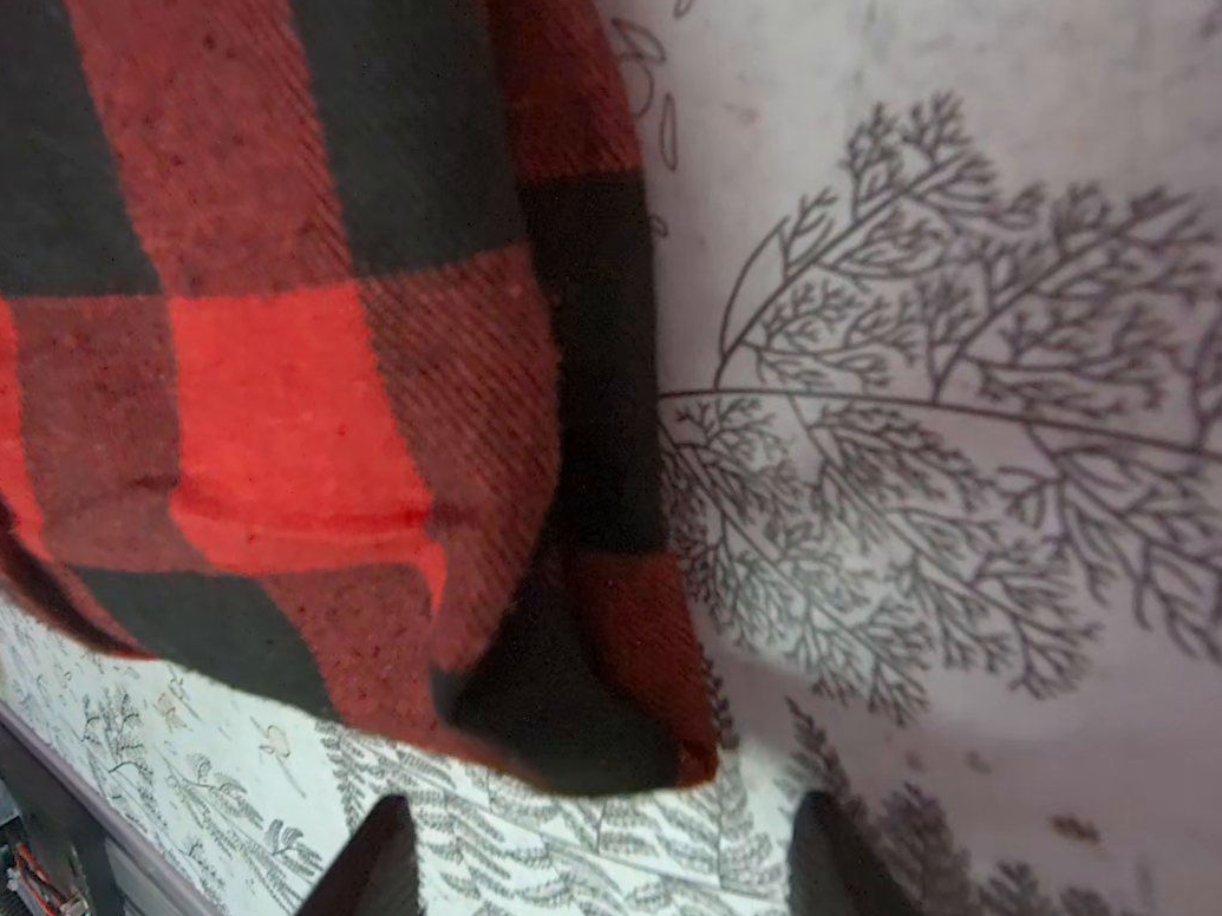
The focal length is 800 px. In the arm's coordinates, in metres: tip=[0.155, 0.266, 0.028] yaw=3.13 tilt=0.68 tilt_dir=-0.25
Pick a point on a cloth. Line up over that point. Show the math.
Cloth: pixel (149, 80)
Spot straight below the gripper: (680, 751)
Offset right in the picture ≈ -0.041 m
Offset up in the picture ≈ 0.080 m
Picture right, in the arm's axes = (cos(yaw), sin(yaw)) = (cos(3.13), sin(3.13)) = (-1.000, 0.012)
Picture up, in the arm's axes = (-sin(yaw), cos(yaw)) = (-0.012, -1.000)
Move = offset right × picture right + offset up × picture up = -0.041 × (-1.000, 0.012) + 0.080 × (-0.012, -1.000) = (0.040, -0.080) m
New position = tip + move = (0.155, 0.266) + (0.040, -0.080) = (0.195, 0.186) m
Length of the move = √(0.040² + (-0.080)²) = 0.089 m
Lined up before the move (within 0.02 m)? 0.089 ≥ 0.02, so no
